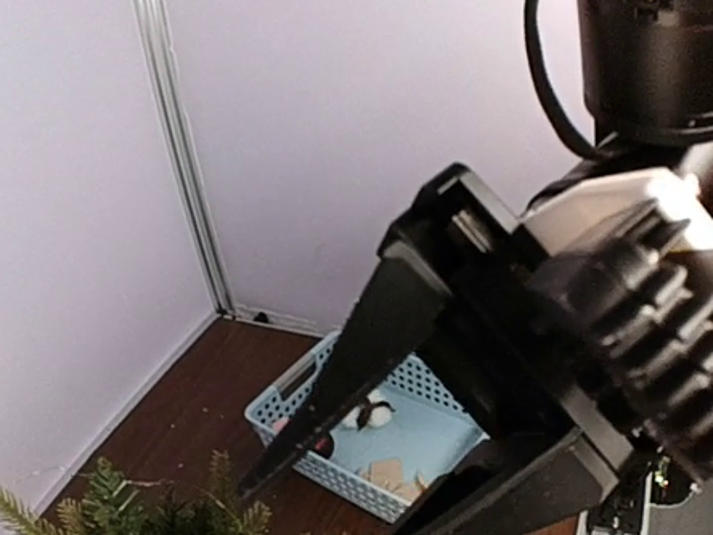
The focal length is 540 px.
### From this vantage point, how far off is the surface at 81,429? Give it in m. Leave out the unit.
0.769

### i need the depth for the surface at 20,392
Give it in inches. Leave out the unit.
26.2

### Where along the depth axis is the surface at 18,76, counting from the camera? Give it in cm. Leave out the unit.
61.7

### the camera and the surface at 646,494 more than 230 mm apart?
Yes.

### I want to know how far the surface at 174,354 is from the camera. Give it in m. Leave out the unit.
0.952

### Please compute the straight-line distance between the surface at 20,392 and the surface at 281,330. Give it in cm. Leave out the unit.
46.7

